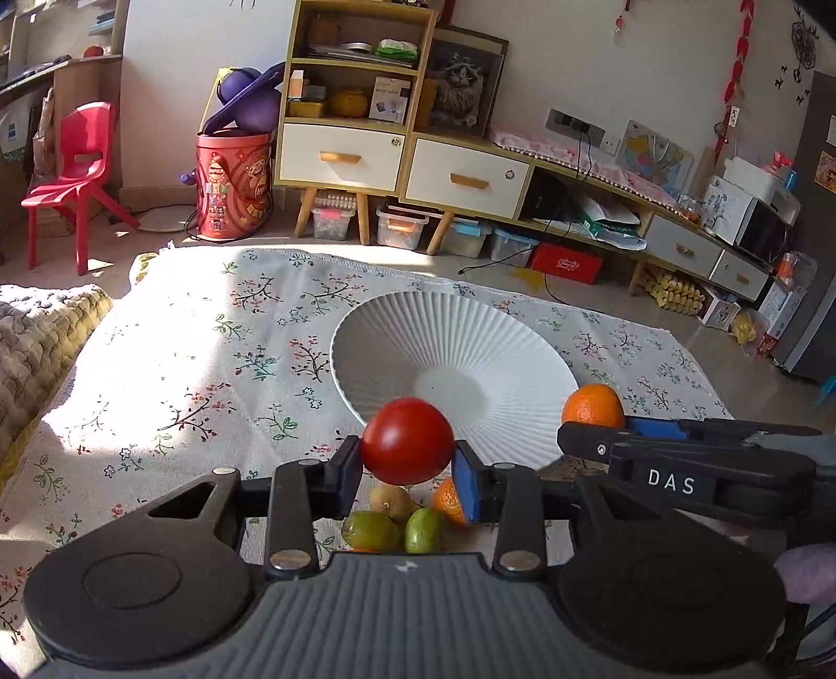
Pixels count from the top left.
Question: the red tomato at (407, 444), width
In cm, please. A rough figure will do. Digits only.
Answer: 3

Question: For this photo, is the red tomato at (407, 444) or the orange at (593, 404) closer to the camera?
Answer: red tomato

